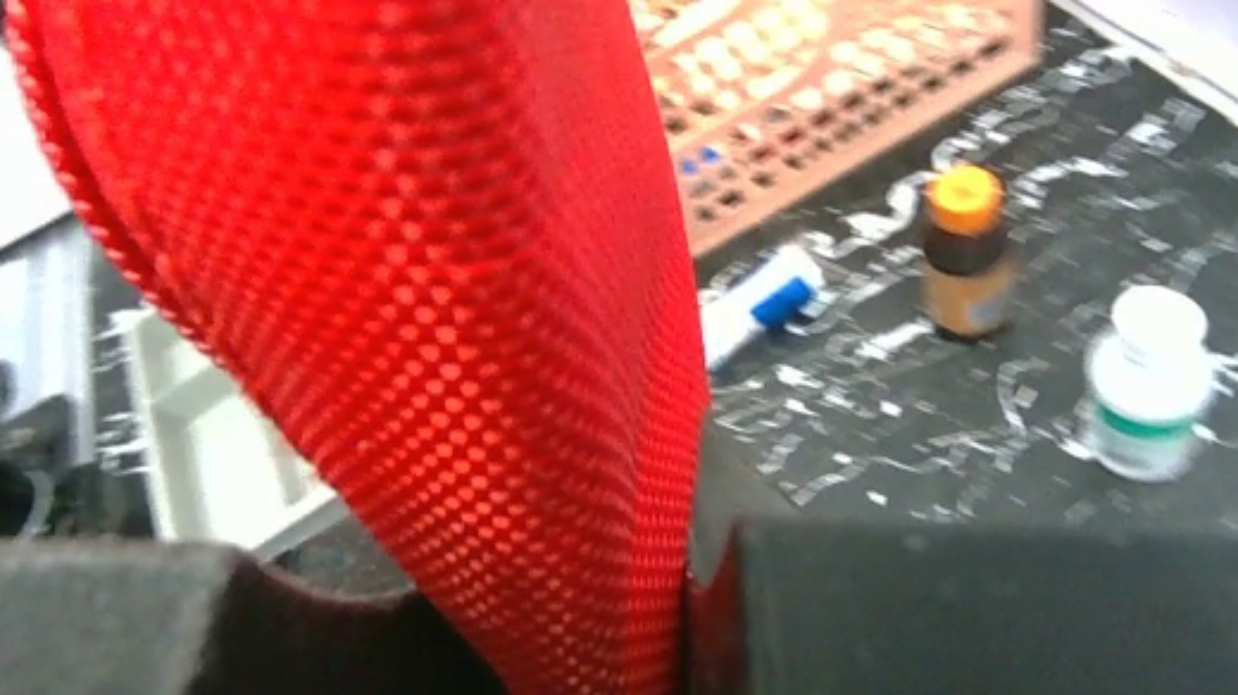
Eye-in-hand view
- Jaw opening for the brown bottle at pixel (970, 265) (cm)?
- 3.9cm
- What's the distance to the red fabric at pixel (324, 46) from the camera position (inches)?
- 1.9in
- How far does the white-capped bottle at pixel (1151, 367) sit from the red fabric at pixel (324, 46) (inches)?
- 15.1in
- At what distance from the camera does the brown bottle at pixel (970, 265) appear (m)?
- 0.437m
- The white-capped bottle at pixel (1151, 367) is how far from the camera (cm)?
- 36.2cm
